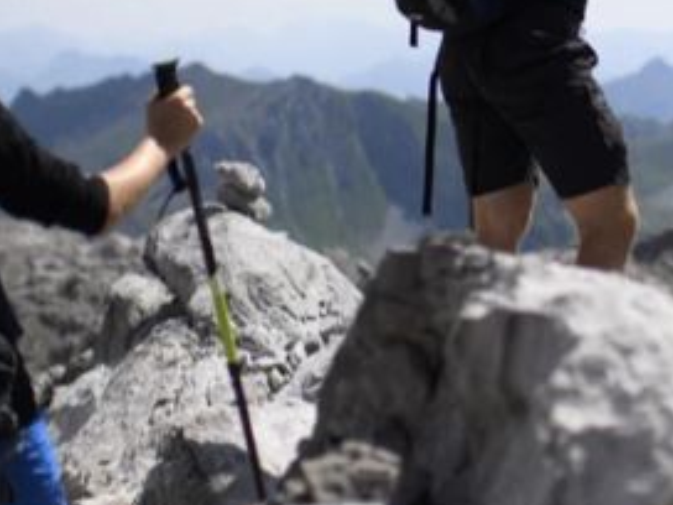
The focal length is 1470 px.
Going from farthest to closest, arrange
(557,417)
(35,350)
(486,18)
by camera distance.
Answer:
(35,350) → (486,18) → (557,417)

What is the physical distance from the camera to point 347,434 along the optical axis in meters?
6.14

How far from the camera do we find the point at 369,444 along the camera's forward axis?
5.94 metres

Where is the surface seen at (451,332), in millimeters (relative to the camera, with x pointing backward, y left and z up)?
(-5642, -441, -307)

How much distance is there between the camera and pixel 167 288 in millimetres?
18639

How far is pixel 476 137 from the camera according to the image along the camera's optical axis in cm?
919

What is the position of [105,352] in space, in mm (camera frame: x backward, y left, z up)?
(-19432, 2855, -1261)

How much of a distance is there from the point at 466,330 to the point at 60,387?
54.6 ft

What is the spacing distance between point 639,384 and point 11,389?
2.76 meters

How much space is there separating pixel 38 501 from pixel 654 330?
114 inches

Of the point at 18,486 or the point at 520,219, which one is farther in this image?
the point at 520,219

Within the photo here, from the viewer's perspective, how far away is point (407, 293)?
6.12 m

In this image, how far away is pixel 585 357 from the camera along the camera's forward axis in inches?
189

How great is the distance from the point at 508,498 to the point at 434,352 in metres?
1.15

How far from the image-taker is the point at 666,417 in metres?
4.46

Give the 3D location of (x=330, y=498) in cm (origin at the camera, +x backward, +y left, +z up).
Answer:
(-554, 1, -91)

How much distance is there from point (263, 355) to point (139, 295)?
3.21 meters

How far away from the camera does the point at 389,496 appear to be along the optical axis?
5530 mm

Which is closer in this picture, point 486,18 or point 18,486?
point 18,486

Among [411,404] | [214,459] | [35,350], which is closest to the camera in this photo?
[411,404]

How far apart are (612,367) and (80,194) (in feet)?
7.79

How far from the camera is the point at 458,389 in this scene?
5.55 meters
